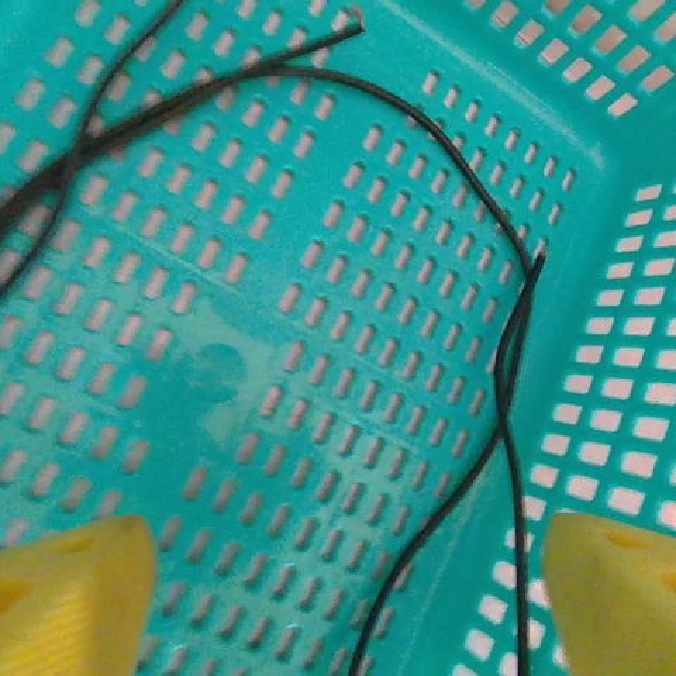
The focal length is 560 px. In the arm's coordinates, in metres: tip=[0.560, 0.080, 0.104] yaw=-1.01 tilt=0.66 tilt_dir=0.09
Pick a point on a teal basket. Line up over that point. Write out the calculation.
Teal basket: at (240, 358)
Spot straight below the gripper: (266, 488)
Offset right in the picture ≈ -0.009 m
Offset up in the picture ≈ 0.037 m
Picture right, in the arm's axes = (cos(yaw), sin(yaw)) = (cos(-1.01), sin(-1.01)) = (0.532, -0.847)
Picture up, in the arm's axes = (-sin(yaw), cos(yaw)) = (0.847, 0.532)
Move = offset right · picture right + offset up · picture up = -0.009 · (0.532, -0.847) + 0.037 · (0.847, 0.532) = (0.027, 0.027) m
Goal = tip + move = (0.560, 0.080) + (0.027, 0.027) = (0.587, 0.107) m
Length of the move = √(0.027² + 0.027²) = 0.038 m
Lined up before moving (within 0.02 m)? 0.038 ≥ 0.02, so no
